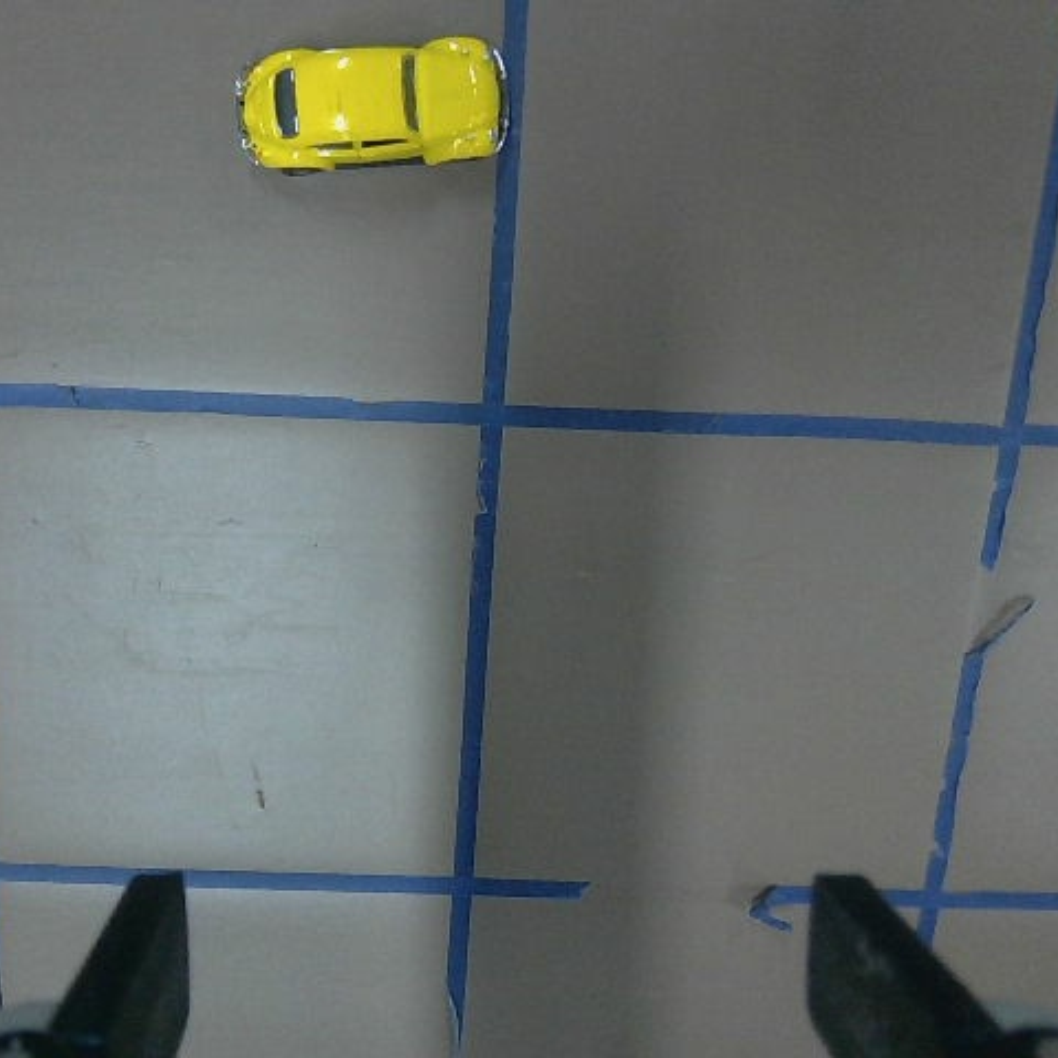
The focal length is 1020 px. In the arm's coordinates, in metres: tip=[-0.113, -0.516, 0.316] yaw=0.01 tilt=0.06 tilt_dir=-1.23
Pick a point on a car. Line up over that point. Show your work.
Car: pixel (340, 109)
Going straight down, the gripper lands at: (429, 539)
Offset right in the image: about -0.033 m
Offset up in the image: about 0.183 m
Image right, in the arm's axes = (cos(yaw), sin(yaw)) = (cos(0.01), sin(0.01)) = (1.000, 0.010)
Image up, in the arm's axes = (-sin(yaw), cos(yaw)) = (-0.010, 1.000)
Move = offset right * image right + offset up * image up = -0.033 * (1.000, 0.010) + 0.183 * (-0.010, 1.000) = (-0.035, 0.183) m
New position = tip + move = (-0.113, -0.516) + (-0.035, 0.183) = (-0.148, -0.333) m
Distance to move = sqrt((-0.035)^2 + 0.183^2) = 0.186 m
Lined up already (within 0.02 m)? 0.186 >= 0.02, so no
